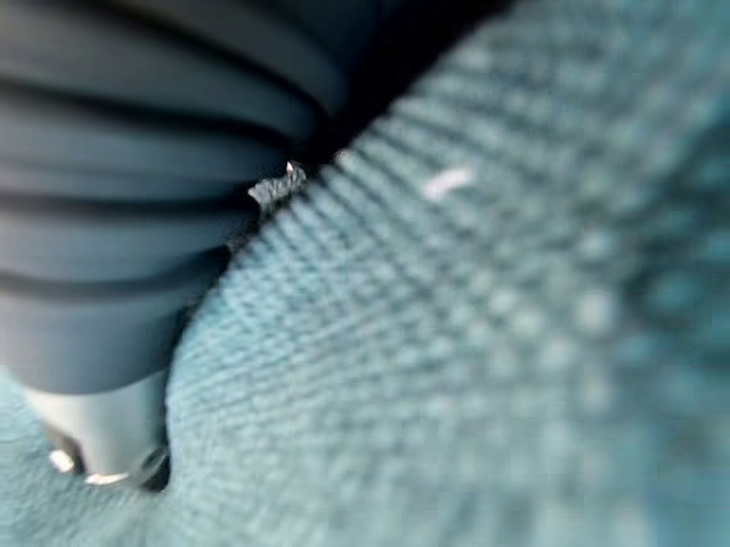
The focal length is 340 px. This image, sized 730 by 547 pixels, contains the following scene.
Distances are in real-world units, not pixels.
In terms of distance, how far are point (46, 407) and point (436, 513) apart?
0.081 meters

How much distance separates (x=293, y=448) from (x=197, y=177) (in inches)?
1.58

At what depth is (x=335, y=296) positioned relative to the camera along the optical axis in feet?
0.160

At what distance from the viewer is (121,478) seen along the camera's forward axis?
0.092 metres

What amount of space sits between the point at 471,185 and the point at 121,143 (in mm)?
44

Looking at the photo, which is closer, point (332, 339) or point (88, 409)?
point (332, 339)

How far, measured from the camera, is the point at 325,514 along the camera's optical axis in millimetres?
58

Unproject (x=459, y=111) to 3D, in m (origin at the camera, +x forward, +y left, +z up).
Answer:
(0.039, -0.012, 0.020)

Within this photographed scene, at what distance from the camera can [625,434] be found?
0.050 m

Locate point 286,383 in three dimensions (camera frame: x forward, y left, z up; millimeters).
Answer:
(53, 11, -15)

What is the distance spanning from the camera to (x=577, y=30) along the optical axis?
0.032m

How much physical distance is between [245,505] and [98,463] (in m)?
0.057

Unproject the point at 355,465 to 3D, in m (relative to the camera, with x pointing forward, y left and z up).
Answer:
(0.049, 0.000, -0.025)

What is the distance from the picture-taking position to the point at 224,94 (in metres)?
0.040

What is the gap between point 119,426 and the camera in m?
0.078

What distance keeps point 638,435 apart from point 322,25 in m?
0.068

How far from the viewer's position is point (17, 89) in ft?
0.153

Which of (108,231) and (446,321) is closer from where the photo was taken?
(446,321)

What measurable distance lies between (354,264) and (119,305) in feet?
0.124

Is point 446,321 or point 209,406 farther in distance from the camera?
point 209,406

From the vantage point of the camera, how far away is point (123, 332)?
59mm
